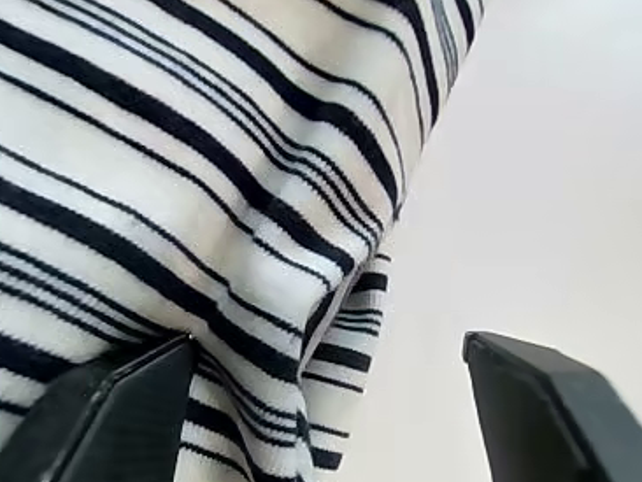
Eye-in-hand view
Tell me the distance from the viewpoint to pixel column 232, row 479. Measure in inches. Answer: 3.6 in
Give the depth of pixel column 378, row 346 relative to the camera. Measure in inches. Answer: 4.5 in
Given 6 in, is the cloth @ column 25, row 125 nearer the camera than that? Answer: yes
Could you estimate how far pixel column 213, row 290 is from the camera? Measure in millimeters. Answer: 93 mm
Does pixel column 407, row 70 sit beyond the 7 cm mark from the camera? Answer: yes
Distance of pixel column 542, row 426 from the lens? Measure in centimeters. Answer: 6.5 cm
